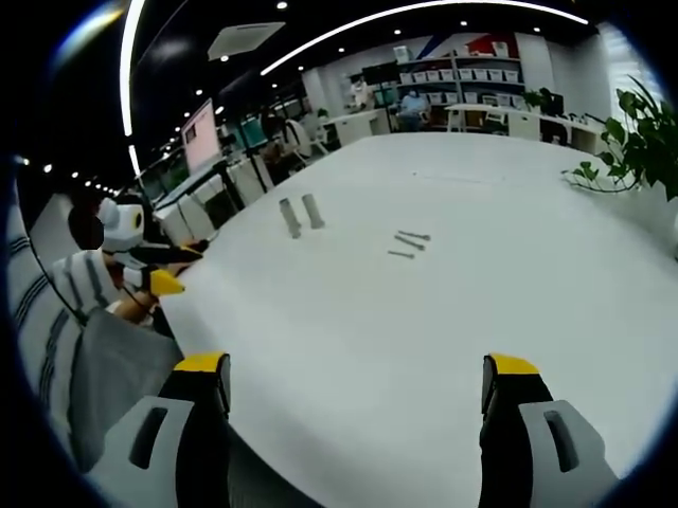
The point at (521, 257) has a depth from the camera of 23 centimetres.
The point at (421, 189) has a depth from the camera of 44 centimetres.
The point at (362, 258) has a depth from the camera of 31 centimetres.
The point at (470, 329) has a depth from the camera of 19 centimetres.
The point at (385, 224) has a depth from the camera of 36 centimetres.
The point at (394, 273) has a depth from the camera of 28 centimetres.
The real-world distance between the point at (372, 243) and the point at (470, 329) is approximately 19 centimetres.
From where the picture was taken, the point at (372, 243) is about 33 centimetres away.
